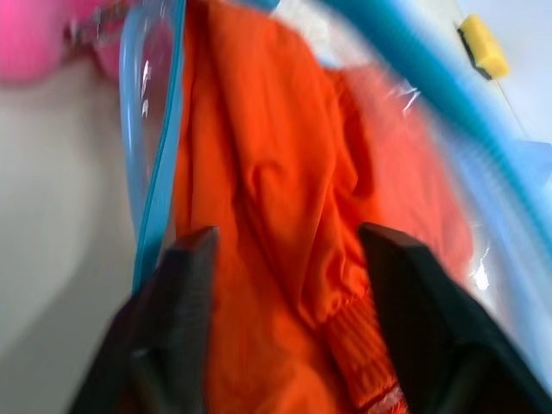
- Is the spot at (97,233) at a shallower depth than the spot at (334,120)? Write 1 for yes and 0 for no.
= 1
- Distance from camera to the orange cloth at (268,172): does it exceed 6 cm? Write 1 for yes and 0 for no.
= 1
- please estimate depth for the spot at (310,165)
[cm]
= 13.0
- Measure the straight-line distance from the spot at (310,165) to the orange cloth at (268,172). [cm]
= 1.9
